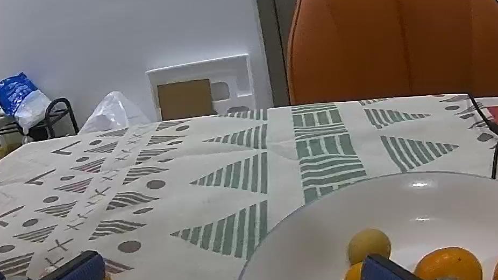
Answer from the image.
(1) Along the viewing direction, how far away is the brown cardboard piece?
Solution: The distance from the camera to the brown cardboard piece comes out to 69.1 in.
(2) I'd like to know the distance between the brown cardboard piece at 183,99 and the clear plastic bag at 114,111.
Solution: Straight-line distance, the brown cardboard piece at 183,99 to the clear plastic bag at 114,111: 12.1 in.
